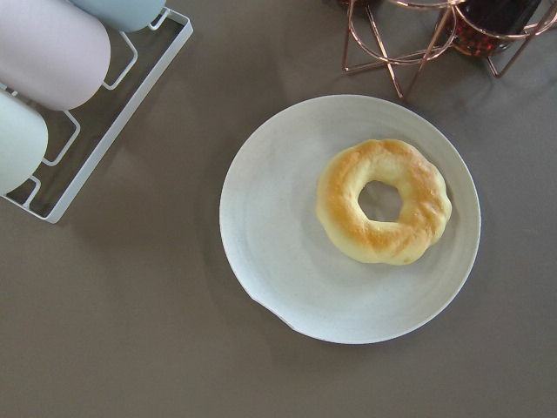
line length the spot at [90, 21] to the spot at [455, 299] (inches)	13.2
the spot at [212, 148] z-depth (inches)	14.2
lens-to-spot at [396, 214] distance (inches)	13.1
